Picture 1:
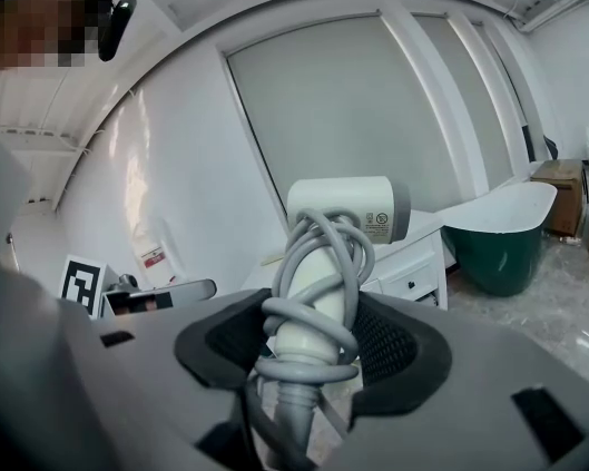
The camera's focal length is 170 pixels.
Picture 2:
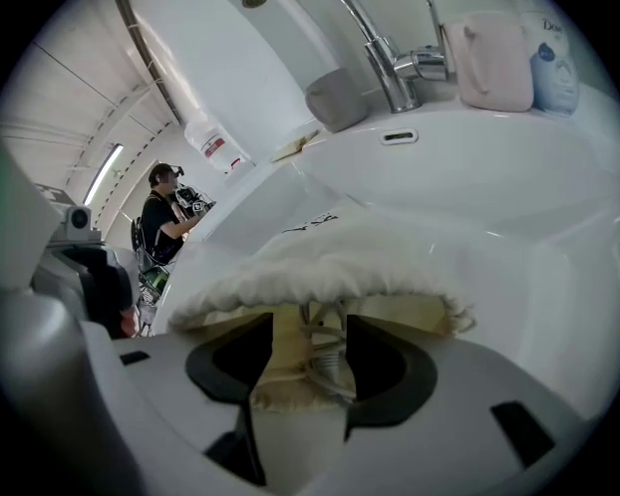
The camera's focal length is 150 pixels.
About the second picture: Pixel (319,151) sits eleven inches from the camera.
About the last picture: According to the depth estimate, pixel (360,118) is eight inches from the camera.
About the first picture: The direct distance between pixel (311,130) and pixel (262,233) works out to thirty-three inches.
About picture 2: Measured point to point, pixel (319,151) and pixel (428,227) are ten inches apart.
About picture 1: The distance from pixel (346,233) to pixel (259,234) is forty-five inches.
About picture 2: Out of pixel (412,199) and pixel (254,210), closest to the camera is pixel (412,199).
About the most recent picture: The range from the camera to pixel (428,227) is seven inches.
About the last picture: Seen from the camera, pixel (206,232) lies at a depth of fourteen inches.
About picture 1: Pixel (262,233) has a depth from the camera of forty-seven inches.
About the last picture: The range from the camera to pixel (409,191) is eight inches.
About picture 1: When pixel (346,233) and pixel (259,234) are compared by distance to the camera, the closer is pixel (346,233).
